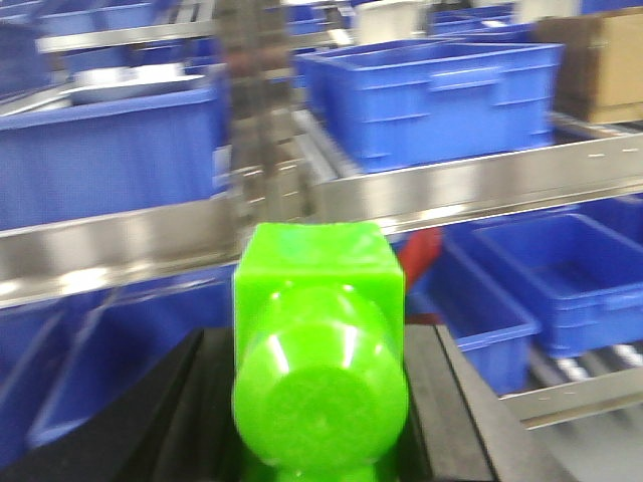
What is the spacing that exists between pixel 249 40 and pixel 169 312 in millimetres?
802

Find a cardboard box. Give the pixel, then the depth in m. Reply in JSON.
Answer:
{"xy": [603, 60], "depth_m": 0.923}

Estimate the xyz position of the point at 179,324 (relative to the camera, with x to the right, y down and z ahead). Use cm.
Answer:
(-33.6, 27.9, 129.8)

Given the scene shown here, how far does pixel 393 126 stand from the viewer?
2.516 ft

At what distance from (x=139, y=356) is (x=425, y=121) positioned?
3.196 feet

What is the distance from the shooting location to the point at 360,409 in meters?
0.082

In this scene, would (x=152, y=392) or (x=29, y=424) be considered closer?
(x=152, y=392)

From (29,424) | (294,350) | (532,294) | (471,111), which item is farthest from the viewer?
(532,294)

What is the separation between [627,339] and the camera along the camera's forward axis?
3.724ft

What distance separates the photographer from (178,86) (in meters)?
0.703

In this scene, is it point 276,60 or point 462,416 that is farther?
point 276,60

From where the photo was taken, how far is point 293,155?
805mm

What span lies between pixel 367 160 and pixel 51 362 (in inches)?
34.65

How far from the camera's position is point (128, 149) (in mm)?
663

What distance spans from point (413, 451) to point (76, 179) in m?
0.678

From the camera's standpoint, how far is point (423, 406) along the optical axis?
85 millimetres

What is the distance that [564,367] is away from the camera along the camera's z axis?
3.663ft

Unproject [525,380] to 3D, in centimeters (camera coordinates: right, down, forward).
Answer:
(47.8, 35.6, 109.4)
